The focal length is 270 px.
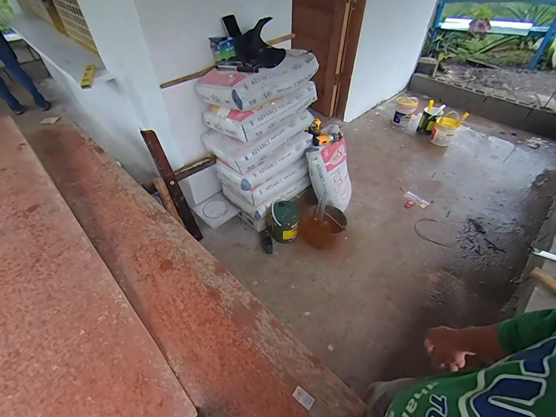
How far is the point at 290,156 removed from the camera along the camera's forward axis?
1.62 metres

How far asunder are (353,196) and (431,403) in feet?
5.80

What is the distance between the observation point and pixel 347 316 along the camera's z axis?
138.0 centimetres

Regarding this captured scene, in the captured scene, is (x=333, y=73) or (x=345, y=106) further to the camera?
(x=345, y=106)

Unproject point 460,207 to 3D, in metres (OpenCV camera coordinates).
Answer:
(1.272, -0.005, 1.881)

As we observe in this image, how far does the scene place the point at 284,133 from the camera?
4.852 ft

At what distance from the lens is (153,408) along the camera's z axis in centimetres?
68.1

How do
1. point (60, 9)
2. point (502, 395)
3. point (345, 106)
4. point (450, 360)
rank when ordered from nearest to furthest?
point (502, 395) < point (450, 360) < point (60, 9) < point (345, 106)

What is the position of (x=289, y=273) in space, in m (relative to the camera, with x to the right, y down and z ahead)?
(0.065, 0.382, 1.579)

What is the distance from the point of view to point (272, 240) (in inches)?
66.76

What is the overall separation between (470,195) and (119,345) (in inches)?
88.68

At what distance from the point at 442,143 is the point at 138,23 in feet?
8.09

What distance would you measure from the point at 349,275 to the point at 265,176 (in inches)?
29.47

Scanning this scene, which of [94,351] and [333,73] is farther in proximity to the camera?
[333,73]

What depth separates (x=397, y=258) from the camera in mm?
1618

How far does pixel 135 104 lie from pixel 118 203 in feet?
2.37

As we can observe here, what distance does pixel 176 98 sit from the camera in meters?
1.35

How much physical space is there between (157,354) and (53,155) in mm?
1453

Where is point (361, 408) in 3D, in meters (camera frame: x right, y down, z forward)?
(0.205, 0.490, 0.661)

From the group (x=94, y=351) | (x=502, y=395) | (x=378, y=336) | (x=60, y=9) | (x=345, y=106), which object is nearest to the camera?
(x=502, y=395)

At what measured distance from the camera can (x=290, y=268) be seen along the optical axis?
159.8 centimetres

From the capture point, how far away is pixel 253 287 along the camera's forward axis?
59.10 inches
